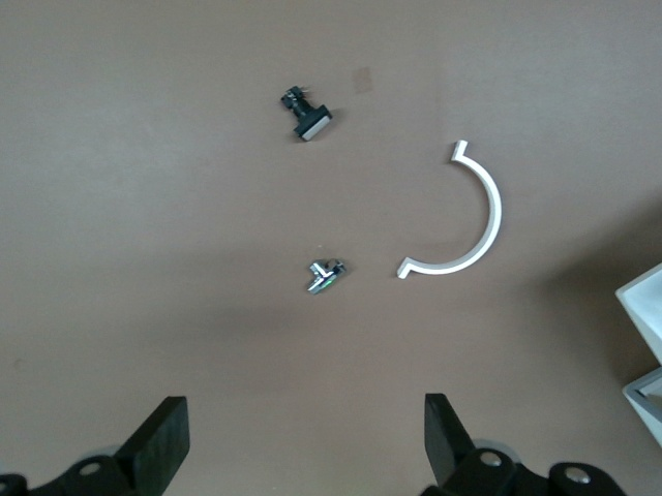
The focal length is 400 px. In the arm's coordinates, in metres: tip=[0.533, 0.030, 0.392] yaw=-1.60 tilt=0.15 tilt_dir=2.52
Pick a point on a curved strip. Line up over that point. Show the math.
Curved strip: pixel (479, 250)
Where the gripper would land: (351, 235)
Gap right in the picture ~ 0.169 m
Gap up in the picture ~ -0.018 m
Picture right, in the arm's axes = (cos(yaw), sin(yaw)) = (cos(-1.60), sin(-1.60)) = (-0.029, -1.000)
Picture up, in the arm's axes = (-sin(yaw), cos(yaw)) = (1.000, -0.029)
Move = gap right * picture right + gap up * picture up = 0.169 * (-0.029, -1.000) + (-0.018) * (1.000, -0.029) = (-0.023, -0.168) m
Target = tip + move = (0.533, 0.030) + (-0.023, -0.168) = (0.510, -0.138) m
Length of the move = sqrt((-0.023)**2 + (-0.168)**2) = 0.170 m
Lined up before moving (within 0.02 m)? 0.170 >= 0.02, so no
